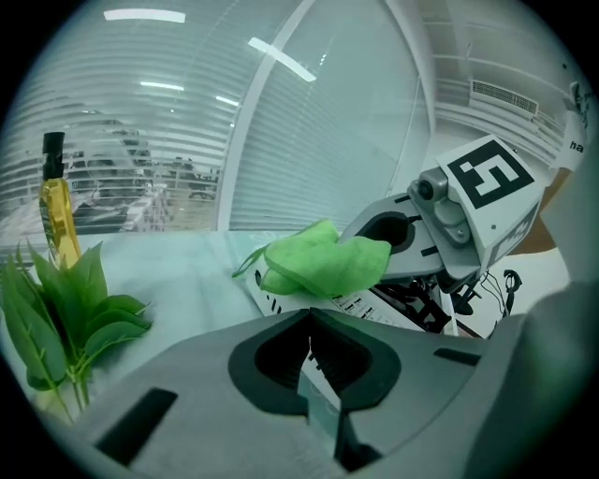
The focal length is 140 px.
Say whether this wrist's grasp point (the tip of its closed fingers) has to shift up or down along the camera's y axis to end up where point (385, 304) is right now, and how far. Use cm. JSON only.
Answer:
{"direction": "down", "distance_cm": 2.0}

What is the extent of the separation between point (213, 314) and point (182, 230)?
0.263 m

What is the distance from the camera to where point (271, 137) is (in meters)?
0.352

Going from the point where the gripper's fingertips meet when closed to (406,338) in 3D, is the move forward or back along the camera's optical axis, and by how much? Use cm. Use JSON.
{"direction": "back", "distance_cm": 5.8}

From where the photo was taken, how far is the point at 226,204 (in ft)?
1.116

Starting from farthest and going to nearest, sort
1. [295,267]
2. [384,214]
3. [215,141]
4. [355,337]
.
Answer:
1. [215,141]
2. [384,214]
3. [295,267]
4. [355,337]

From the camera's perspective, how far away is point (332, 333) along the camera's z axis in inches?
2.87

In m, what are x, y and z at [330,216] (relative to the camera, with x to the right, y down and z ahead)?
(0.137, -0.113, 0.697)

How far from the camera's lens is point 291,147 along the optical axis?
0.405 m

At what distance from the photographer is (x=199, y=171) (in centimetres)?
27.6

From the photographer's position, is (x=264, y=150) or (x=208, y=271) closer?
(x=208, y=271)

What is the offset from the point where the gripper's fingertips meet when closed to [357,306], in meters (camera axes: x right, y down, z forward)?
(0.044, 0.012, 0.014)

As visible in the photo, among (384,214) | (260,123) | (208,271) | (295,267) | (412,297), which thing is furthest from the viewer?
(260,123)

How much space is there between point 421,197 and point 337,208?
1.993ft

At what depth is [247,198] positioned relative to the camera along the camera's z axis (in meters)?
0.401

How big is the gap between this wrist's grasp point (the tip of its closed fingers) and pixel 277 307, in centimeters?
5.2

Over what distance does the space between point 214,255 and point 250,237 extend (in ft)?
0.449

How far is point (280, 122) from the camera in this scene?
341mm

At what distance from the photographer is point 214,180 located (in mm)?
306

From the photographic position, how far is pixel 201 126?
0.754 feet

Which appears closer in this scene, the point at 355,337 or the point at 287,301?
the point at 355,337

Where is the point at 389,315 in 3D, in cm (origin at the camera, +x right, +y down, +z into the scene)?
(8.7, 7.8, 12.0)

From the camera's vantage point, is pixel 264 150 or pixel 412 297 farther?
pixel 264 150

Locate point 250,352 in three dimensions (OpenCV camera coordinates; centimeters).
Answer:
(-2.4, 5.0, 5.0)

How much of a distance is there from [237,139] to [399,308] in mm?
443

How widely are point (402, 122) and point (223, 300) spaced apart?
54.08 inches

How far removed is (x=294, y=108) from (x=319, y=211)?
0.410m
